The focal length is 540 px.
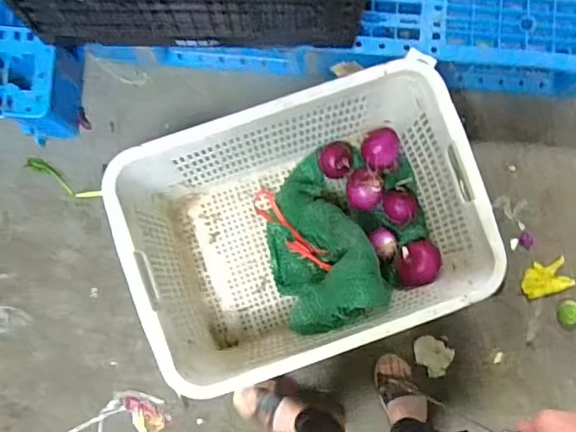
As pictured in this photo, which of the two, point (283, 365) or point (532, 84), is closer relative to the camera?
point (283, 365)

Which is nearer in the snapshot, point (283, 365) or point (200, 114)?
point (283, 365)

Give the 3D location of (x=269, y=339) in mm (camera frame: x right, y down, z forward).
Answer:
(-36, 247, 1064)

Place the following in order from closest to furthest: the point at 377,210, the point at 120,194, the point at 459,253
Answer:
the point at 120,194 → the point at 459,253 → the point at 377,210

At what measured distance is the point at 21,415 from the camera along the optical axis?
3.624ft

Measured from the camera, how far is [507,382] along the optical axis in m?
1.096

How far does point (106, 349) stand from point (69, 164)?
0.401 metres

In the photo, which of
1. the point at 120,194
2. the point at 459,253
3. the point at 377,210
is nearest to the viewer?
the point at 120,194

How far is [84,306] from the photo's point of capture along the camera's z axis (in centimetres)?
114.5

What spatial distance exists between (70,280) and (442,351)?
0.793 meters

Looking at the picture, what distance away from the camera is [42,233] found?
116.7 centimetres

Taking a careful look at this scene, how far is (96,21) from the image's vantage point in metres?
1.003

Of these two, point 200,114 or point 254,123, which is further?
point 200,114

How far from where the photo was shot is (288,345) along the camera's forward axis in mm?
1005

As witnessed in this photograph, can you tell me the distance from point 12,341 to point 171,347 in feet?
1.468

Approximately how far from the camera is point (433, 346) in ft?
3.613

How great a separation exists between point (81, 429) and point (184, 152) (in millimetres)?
607

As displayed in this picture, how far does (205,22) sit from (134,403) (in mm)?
752

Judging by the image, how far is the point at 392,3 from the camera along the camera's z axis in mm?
1078

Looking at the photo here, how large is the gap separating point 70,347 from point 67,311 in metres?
0.074

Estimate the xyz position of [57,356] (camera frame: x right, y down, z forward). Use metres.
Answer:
(-0.476, 0.293, 1.127)

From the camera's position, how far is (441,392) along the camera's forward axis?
3.573ft

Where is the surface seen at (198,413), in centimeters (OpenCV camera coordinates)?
(-18.3, 40.7, 109.6)
